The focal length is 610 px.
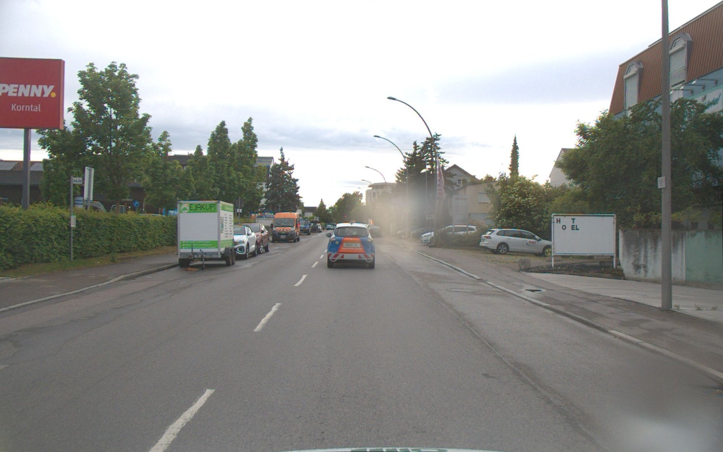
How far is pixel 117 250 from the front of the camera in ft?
80.0

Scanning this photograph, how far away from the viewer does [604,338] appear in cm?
908

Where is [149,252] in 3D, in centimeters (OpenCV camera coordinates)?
(-978, 128, 2728)

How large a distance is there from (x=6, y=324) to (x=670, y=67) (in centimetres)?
1252

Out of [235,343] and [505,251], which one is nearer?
[235,343]

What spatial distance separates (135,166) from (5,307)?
45.9 feet

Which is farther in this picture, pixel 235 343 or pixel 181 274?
pixel 181 274

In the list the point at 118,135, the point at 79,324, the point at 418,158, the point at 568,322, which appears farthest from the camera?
the point at 418,158

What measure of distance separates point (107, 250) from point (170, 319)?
1512 cm

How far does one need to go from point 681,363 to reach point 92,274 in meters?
15.4

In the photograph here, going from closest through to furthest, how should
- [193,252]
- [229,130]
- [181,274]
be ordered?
[181,274] → [193,252] → [229,130]

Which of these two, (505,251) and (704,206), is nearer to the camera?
(704,206)

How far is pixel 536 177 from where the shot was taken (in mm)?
46642

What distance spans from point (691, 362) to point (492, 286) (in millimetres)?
9226

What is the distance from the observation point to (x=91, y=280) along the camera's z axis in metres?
16.5

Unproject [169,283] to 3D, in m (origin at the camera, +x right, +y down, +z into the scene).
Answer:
(-5.25, 1.55, 16.15)

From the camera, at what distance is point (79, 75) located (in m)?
23.5

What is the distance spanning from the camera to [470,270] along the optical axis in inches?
865

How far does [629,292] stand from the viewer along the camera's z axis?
1561 centimetres

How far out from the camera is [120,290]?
47.6 feet

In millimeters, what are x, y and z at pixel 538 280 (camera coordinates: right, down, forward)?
(5301, 1700, 18814)

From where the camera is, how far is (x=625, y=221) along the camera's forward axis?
25322mm

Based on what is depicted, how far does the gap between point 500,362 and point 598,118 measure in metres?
26.4
